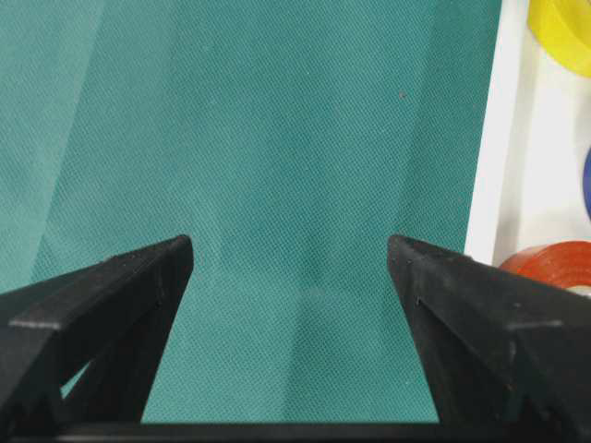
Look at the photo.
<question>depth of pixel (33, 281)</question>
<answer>22.5cm.</answer>
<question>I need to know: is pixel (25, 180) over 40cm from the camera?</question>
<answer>No.</answer>
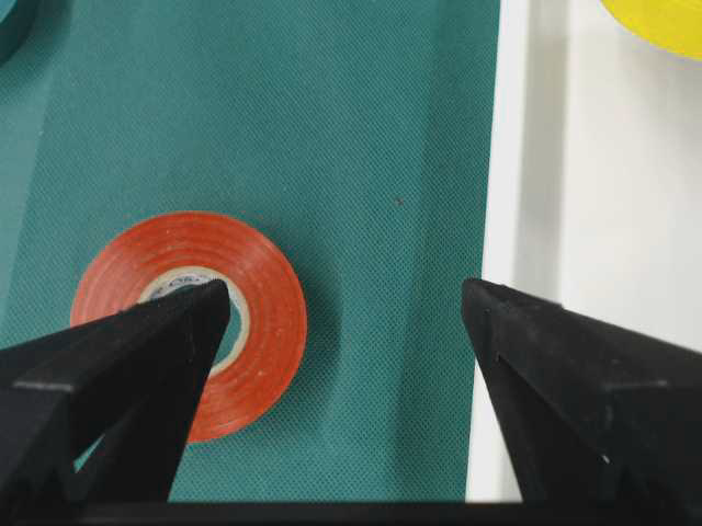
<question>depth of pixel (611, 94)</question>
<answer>28.3cm.</answer>
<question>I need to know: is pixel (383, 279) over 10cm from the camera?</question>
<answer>Yes.</answer>
